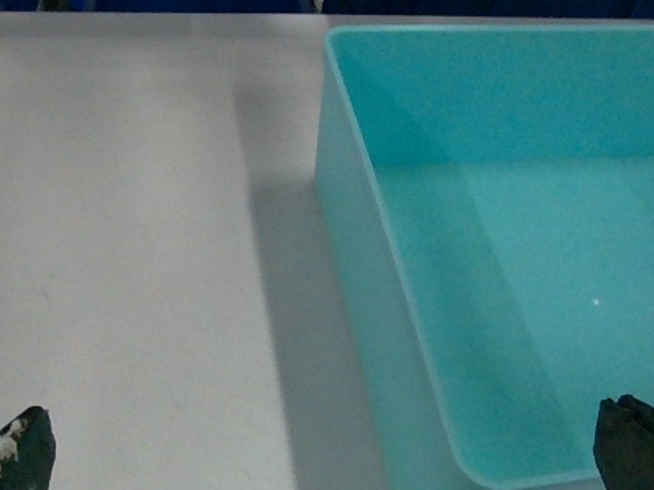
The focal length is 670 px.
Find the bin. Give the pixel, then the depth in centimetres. <556, 265>, 40.5 cm
